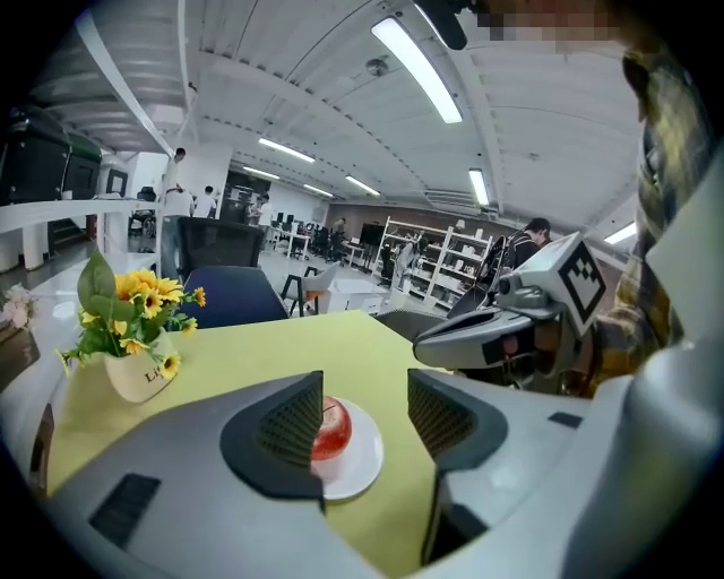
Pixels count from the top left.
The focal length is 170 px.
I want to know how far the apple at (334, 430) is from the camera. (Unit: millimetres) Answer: about 153 mm
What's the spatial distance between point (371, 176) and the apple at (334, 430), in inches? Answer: about 203.8 in
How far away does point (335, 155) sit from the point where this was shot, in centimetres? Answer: about 344.6 cm
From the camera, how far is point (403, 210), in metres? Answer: about 4.791 m
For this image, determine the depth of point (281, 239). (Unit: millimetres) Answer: about 5075 mm
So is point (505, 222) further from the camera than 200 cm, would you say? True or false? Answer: true
